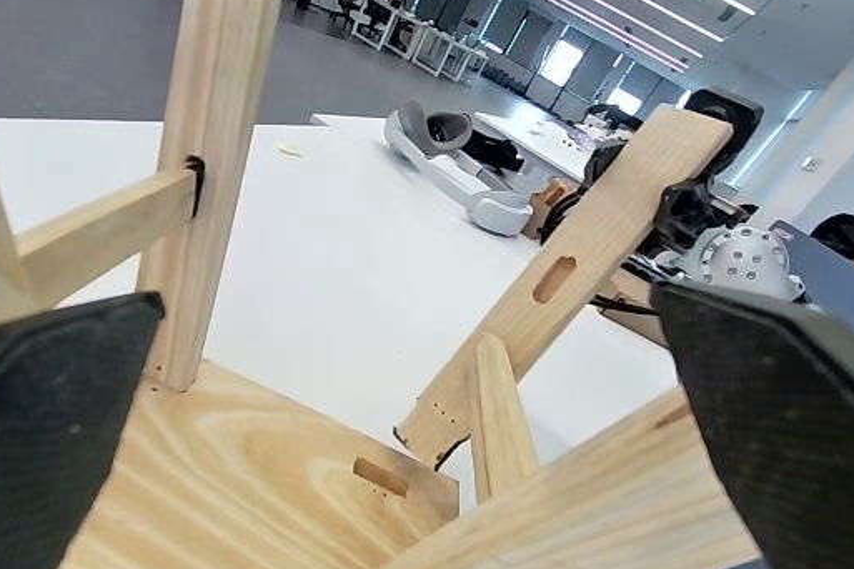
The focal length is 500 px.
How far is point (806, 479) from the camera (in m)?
0.061
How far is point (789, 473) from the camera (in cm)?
6.4
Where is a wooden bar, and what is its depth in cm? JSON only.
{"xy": [676, 142], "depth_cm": 25.7}
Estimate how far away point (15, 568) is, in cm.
6.0
